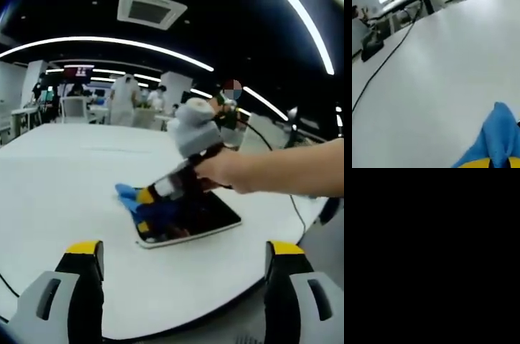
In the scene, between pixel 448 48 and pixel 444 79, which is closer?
pixel 444 79

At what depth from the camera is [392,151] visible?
0.179m

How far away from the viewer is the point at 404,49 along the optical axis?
40.3 cm

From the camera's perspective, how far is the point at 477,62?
238 millimetres

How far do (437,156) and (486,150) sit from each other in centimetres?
6.2

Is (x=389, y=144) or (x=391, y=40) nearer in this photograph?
(x=389, y=144)

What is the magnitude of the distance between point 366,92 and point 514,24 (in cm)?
37.0

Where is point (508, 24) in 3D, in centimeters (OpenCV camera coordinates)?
(15.8, -14.2, 30.6)

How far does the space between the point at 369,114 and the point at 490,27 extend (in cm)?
31.3

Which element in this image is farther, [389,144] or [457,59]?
[457,59]

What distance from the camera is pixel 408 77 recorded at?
0.946 feet

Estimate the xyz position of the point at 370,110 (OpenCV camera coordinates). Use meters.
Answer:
(-0.126, 0.046, 0.265)

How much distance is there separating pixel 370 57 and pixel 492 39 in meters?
0.416

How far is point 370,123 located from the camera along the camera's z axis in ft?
0.782

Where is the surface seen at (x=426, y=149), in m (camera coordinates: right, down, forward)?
(-0.015, 0.072, 0.161)

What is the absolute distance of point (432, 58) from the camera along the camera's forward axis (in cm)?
30.3

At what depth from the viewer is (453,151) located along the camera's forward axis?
0.146 m

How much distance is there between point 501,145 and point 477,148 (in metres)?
0.023

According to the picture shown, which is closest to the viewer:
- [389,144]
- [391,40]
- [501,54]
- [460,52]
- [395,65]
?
[389,144]

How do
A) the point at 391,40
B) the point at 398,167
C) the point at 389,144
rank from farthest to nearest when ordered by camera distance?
the point at 391,40 → the point at 389,144 → the point at 398,167

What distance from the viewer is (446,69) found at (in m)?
0.254

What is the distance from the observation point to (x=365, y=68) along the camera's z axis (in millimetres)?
446

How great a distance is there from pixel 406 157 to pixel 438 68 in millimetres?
157
